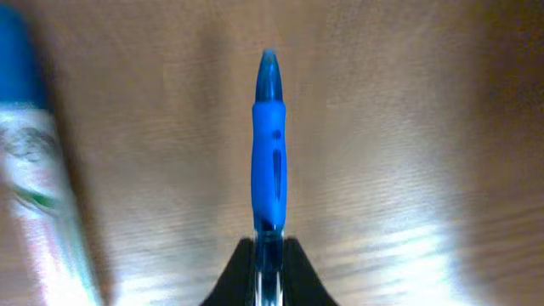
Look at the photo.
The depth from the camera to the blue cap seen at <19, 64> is 10 centimeters.
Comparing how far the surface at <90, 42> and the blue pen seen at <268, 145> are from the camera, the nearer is the blue pen seen at <268, 145>.
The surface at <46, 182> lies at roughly 10 centimeters from the camera.
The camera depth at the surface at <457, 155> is 12 centimeters.
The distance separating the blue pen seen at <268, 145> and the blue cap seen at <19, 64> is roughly 10 centimeters.
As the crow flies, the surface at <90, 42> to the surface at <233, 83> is 6 centimeters.
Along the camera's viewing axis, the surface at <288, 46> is 11 centimeters out.
